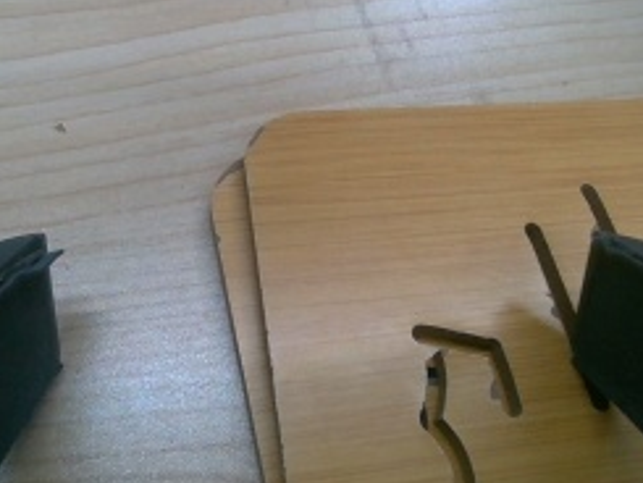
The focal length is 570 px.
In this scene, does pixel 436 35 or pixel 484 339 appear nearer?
pixel 484 339

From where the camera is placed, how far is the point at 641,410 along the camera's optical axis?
0.262 feet

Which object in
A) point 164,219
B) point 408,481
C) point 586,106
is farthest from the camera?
point 586,106

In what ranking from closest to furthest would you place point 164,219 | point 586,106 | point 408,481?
point 408,481 → point 164,219 → point 586,106

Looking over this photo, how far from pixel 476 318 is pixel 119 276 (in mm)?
65

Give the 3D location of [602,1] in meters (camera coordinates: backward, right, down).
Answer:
(-0.164, 0.077, -0.066)

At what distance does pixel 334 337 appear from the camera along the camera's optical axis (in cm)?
9.7

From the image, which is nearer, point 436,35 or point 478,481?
point 478,481

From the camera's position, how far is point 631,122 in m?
0.132

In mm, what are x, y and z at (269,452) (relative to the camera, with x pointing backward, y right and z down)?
(-92, -9, 34)

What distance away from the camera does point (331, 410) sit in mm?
92

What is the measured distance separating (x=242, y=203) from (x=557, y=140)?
0.068 m

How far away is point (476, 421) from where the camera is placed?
95 millimetres

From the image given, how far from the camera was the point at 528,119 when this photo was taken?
0.127 m

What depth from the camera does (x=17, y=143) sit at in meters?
0.113

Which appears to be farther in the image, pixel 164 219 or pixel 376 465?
pixel 164 219

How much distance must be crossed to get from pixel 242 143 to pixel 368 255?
3.9 centimetres

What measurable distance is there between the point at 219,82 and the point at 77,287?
5.7 centimetres

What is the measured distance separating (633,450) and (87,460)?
88 millimetres

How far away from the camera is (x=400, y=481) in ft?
0.291

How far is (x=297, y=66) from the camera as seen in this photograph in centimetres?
13.5

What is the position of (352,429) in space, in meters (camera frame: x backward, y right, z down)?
(-0.091, 0.005, 0.029)
